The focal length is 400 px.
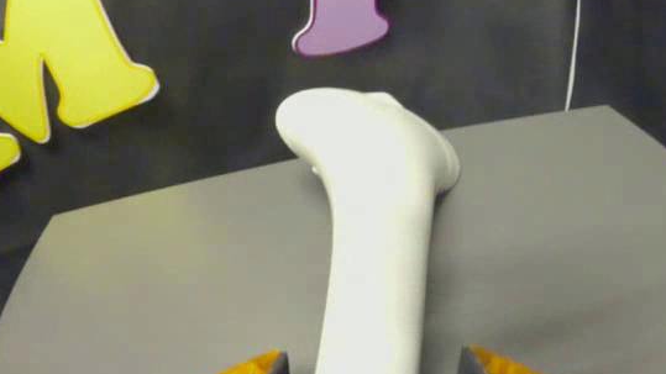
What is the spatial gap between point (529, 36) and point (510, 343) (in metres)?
0.54

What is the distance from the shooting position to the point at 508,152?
25.2 centimetres

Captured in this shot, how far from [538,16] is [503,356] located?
550 mm

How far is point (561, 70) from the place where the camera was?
0.54 meters

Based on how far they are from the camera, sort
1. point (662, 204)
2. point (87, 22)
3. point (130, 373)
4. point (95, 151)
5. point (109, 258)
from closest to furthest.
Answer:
point (130, 373), point (662, 204), point (109, 258), point (87, 22), point (95, 151)

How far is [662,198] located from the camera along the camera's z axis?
0.603 ft

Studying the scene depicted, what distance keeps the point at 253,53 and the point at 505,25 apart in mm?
356

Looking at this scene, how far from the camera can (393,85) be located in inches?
22.11

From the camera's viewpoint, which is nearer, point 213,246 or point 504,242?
point 504,242

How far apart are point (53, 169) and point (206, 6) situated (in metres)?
0.35

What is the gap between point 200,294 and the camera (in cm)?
19.4

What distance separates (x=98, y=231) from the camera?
266 millimetres

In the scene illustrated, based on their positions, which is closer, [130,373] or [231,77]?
[130,373]

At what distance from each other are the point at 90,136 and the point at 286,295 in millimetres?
459

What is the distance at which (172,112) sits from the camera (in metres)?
0.51

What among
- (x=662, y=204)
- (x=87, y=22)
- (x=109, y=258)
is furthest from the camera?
(x=87, y=22)

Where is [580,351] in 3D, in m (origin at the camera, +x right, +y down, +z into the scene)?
(0.099, 0.077, 0.125)

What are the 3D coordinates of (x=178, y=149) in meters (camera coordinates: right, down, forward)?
(-0.224, -0.062, 0.543)

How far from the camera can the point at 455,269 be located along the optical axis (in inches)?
7.00

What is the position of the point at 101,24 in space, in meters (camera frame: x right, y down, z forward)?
(-0.294, -0.232, 0.392)

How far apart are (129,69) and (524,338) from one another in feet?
1.71

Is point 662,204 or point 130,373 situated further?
point 662,204

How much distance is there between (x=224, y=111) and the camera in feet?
1.74
